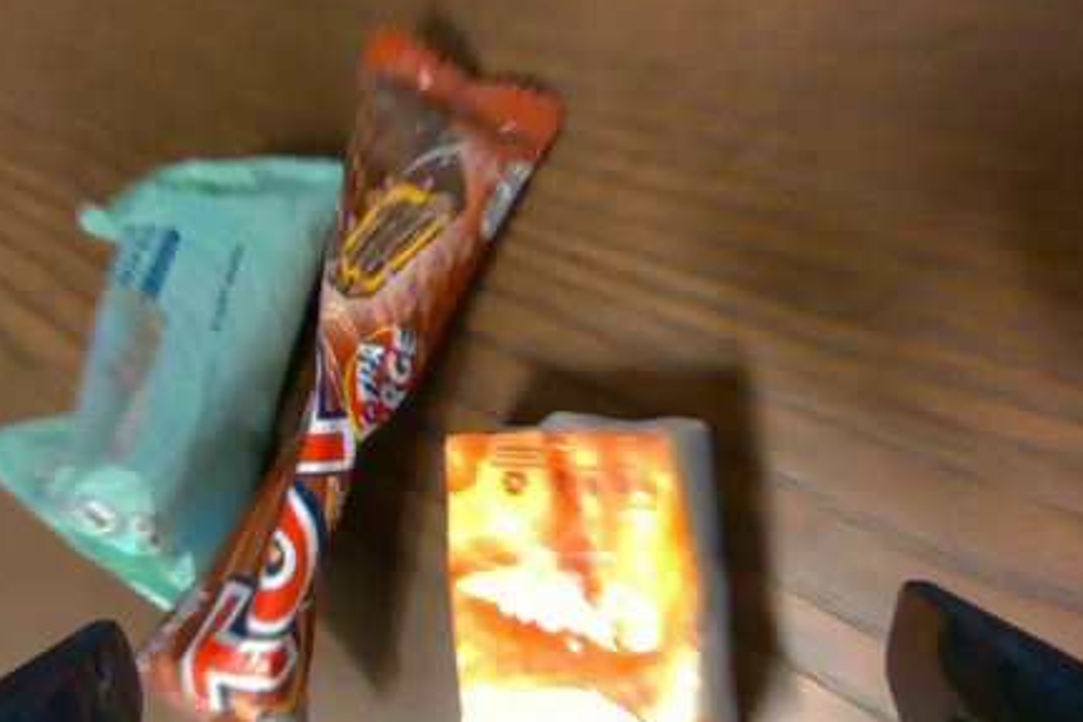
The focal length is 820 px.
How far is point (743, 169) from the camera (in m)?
0.167
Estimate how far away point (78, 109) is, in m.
0.273
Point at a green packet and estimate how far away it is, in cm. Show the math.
Pixel: (136, 470)
Endpoints: (77, 548), (257, 159)
Apparent span = sqrt((257 - 77)^2 + (548 - 159)^2) = 429 px
Physical span: about 11.1 cm
Distance = focal length * physical span / apparent span = 820 * 11.1 / 429 = 21.2 cm
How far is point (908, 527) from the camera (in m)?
0.152
